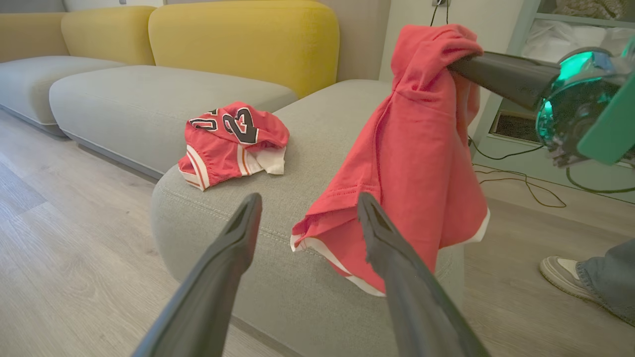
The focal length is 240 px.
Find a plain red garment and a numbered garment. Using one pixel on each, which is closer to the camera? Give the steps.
Plain red garment: pixel (421, 149), depth ≈ 17.5 cm
Numbered garment: pixel (228, 144), depth ≈ 40.1 cm
Depths: 17.5 < 40.1
Answer: plain red garment
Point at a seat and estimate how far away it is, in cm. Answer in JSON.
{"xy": [322, 129], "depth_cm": 56.8}
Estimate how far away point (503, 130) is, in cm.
119.1
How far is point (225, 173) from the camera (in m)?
0.39
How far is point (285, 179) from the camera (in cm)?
40.3
